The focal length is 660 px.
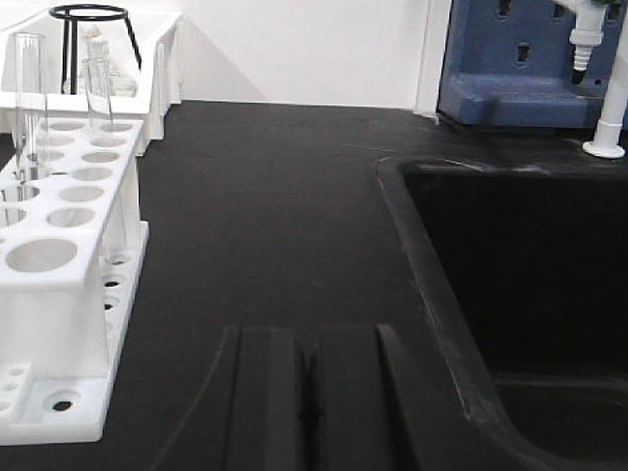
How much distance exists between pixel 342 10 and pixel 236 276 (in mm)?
476

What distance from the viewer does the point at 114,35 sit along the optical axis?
71.8cm

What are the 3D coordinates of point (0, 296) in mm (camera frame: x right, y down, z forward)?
(-157, 31, 332)

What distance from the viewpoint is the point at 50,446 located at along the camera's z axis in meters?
0.332

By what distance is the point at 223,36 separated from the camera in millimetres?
836

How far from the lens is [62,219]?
1.139 ft

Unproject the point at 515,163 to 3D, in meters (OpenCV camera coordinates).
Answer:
(0.218, -0.078, 0.717)

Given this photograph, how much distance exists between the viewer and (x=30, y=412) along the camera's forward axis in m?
0.338

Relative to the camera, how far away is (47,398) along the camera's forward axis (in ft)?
1.143

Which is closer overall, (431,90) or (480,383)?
(480,383)

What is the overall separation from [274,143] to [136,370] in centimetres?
40.3

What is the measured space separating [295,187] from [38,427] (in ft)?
1.166

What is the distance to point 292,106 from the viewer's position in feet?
2.870

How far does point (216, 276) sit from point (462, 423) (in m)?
0.402

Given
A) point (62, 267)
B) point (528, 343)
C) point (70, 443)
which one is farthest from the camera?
point (528, 343)

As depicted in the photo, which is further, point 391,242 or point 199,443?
point 391,242

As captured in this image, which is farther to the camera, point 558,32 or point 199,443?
point 558,32

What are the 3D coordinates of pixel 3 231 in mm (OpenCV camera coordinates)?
(-153, -2, 325)

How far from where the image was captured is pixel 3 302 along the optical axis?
334mm

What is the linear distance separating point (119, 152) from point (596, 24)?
394 mm

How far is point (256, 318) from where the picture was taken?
439 mm

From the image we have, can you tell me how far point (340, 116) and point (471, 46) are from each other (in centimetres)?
18.6

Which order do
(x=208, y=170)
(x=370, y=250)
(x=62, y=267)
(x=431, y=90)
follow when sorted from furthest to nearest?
1. (x=431, y=90)
2. (x=208, y=170)
3. (x=370, y=250)
4. (x=62, y=267)
